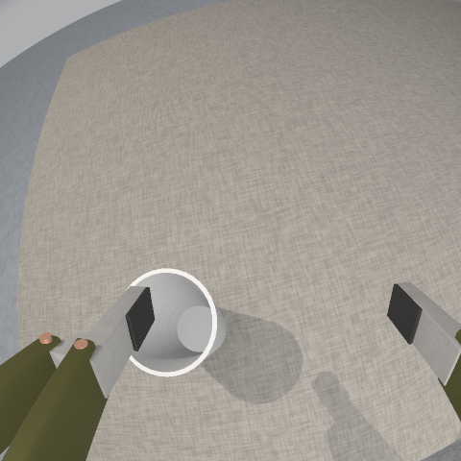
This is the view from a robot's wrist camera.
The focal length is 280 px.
Operator: Say whether I should move up or down, in my camera's view, to point at the cup.
Robot: down
Operator: How far laterally do the gripper fingers have to travel to be aligned with the cup?
Robot: 7.9cm left
Operator: From the tips of the fingers, how far forward along the approach axis is the cup?
Robot: 11.7cm
Operator: After a 30cm push forward along its pointing axis, is the end effector still shy of the spot at (358, 223)? Write 1 for yes and 0 for no.
Robot: 0
Operator: Sideways distance, fingertips to the spot at (358, 223)?
Robot: 10.2cm right
Operator: Approach-axis distance from fingertips to the spot at (213, 206), please.
Robot: 19.5cm
Operator: wrist camera vertical offset from the tool axis to the spot at (167, 438)
Robot: 19.0cm down
Operator: For alignment with the spot at (167, 438), would you move the gripper left or right?
Robot: left
